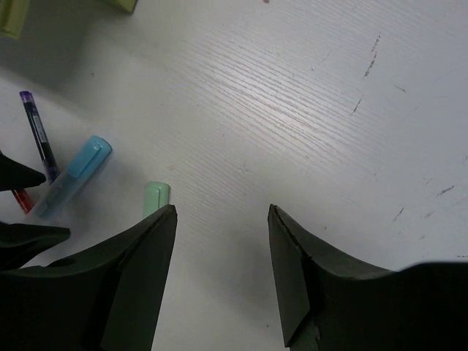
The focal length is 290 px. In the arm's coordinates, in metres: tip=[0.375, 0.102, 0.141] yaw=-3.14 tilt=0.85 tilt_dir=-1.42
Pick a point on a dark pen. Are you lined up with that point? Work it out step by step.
Dark pen: pixel (42, 144)
Spot straight below the gripper: (249, 191)
Offset right in the image ≈ -0.222 m
Offset up in the image ≈ 0.045 m
Image right, in the arm's axes = (cos(yaw), sin(yaw)) = (cos(-3.14), sin(-3.14)) = (-1.000, -0.002)
Image up, in the arm's axes = (-sin(yaw), cos(yaw)) = (0.002, -1.000)
Move = offset right × image right + offset up × image up = -0.222 × (-1.000, -0.002) + 0.045 × (0.002, -1.000) = (0.222, -0.045) m
Target = tip + move = (0.375, 0.102) + (0.222, -0.045) = (0.597, 0.057) m
Distance to move = √(0.222² + (-0.045)²) = 0.227 m
Lined up (within 0.02 m)? 0.227 ≥ 0.02, so no
